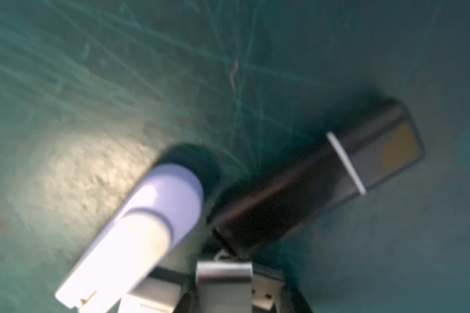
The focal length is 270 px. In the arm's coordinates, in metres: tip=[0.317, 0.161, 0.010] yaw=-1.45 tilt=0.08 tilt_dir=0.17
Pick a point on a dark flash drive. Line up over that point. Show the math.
Dark flash drive: at (361, 154)
Where the gripper would land: (233, 312)
Gap right in the picture ~ 0.032 m
Gap up in the picture ~ 0.059 m
Picture right, in the arm's axes = (cos(yaw), sin(yaw)) = (cos(-1.45), sin(-1.45)) = (0.121, -0.993)
Picture up, in the arm's axes = (-sin(yaw), cos(yaw)) = (0.993, 0.121)
Move = gap right * picture right + gap up * picture up = 0.032 * (0.121, -0.993) + 0.059 * (0.993, 0.121) = (0.062, -0.025) m
Goal = tip + move = (0.317, 0.161) + (0.062, -0.025) = (0.379, 0.136) m
Length of the move = sqrt(0.062**2 + (-0.025)**2) = 0.067 m
Lined up to begin with (within 0.02 m)? 0.067 >= 0.02, so no
